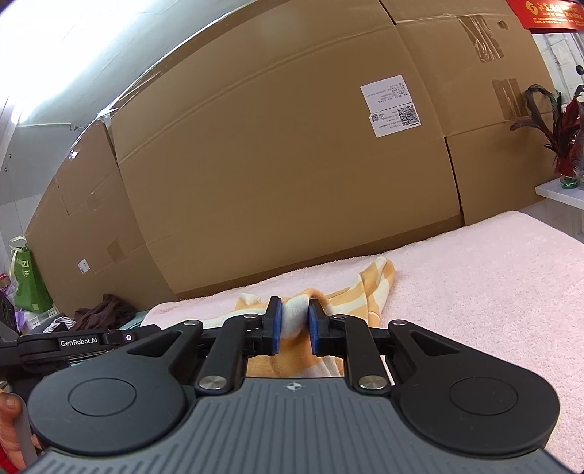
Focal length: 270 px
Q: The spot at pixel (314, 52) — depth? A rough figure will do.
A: 39 cm
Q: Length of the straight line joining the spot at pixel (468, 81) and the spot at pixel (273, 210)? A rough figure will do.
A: 43 cm
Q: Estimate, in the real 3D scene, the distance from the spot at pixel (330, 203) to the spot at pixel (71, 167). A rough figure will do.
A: 81 cm
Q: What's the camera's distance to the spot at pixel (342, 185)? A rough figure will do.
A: 46 cm
